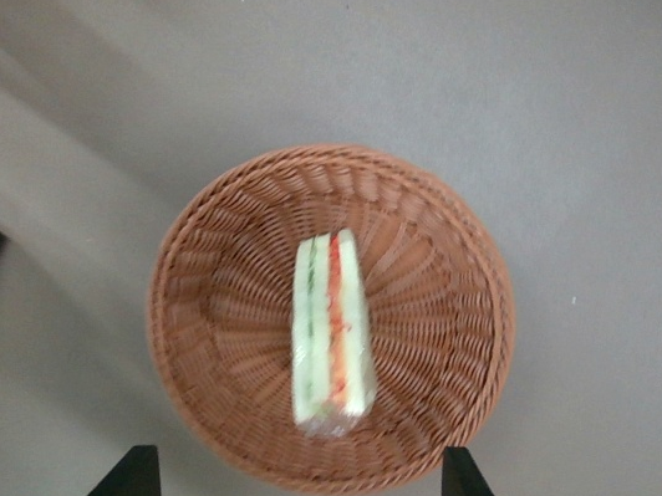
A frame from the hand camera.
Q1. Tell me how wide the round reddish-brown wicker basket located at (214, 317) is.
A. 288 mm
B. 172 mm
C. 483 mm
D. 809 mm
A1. A

